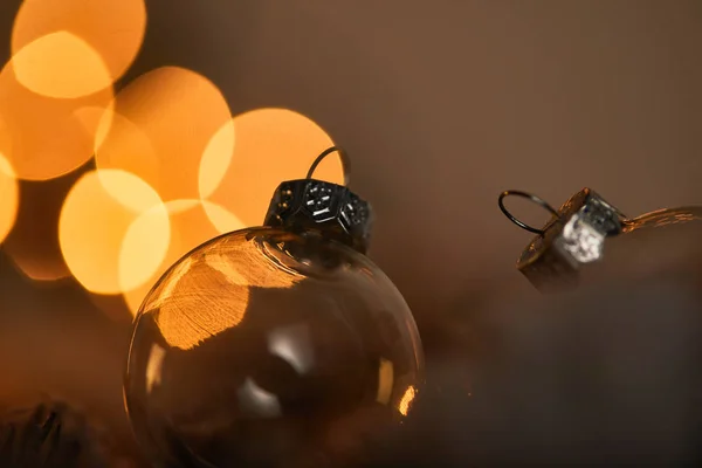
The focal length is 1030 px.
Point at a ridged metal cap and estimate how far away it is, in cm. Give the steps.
Position in the image: (568, 239)
Opposite edges: (527, 277), (607, 202)
Size in pixels = sqrt((607 - 527)^2 + (277 - 202)^2) = 110 px
True size: about 1.5 cm
Distance = focal length * true size / size in pixels = 1030 * 1.5 / 110 = 14.0 cm
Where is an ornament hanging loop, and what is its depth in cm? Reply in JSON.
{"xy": [529, 198], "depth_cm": 14.9}
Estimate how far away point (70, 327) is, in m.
0.218
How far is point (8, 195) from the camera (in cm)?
22.1
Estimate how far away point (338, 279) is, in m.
0.144
